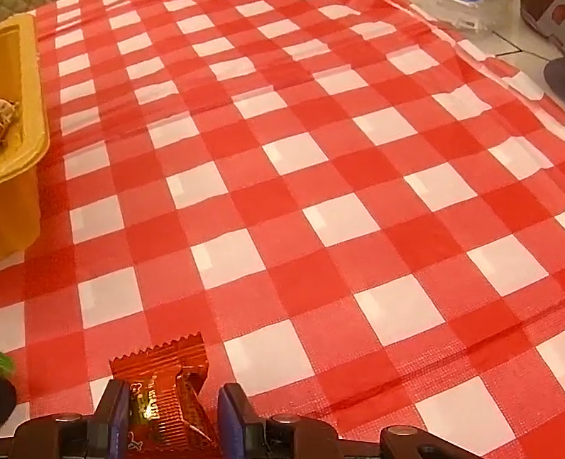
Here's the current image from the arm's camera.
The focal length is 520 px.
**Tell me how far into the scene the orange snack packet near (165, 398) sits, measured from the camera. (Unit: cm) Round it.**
Somewhere near 13 cm.

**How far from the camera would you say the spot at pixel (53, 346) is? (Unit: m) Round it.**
About 0.21 m from the camera.

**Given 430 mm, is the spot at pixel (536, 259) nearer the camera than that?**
yes

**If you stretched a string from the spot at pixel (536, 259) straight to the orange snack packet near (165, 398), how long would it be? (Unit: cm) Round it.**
My estimate is 17 cm.

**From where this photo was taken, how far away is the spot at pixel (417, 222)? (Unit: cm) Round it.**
It's about 24 cm away.

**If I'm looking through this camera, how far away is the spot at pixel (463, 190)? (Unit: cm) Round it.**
Depth: 25 cm.

